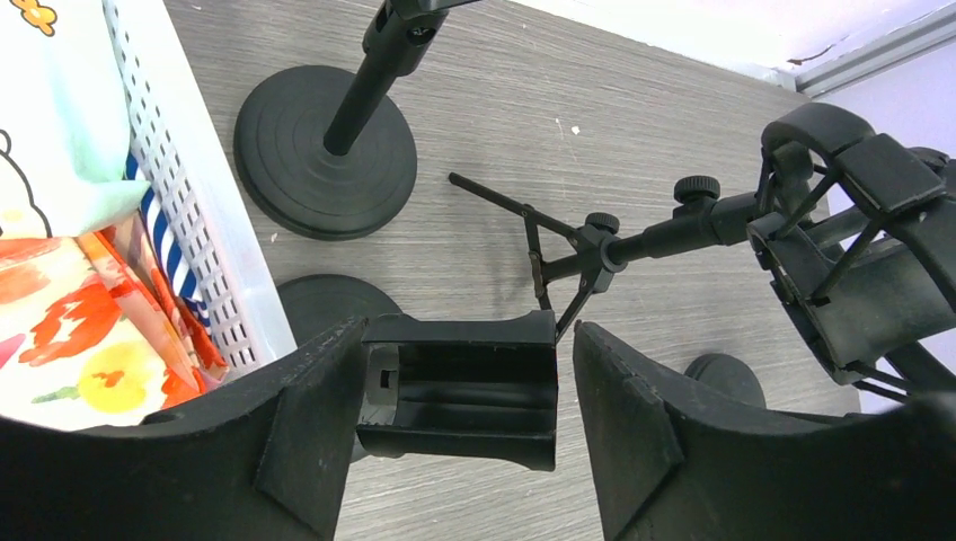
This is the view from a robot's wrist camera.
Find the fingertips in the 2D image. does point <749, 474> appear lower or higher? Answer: Point <749, 474> is lower in the 2D image.
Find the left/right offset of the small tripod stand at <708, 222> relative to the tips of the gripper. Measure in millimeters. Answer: 111 mm to the right, approximately.
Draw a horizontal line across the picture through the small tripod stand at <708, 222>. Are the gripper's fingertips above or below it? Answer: The gripper's fingertips appear below the small tripod stand at <708, 222> in the picture.
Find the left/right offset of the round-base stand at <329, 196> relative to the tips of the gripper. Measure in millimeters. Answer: 86 mm to the left, approximately.
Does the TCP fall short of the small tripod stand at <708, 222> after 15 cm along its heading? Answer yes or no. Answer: No.
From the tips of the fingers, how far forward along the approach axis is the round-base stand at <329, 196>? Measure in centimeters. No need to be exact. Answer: The round-base stand at <329, 196> is 14 cm ahead.
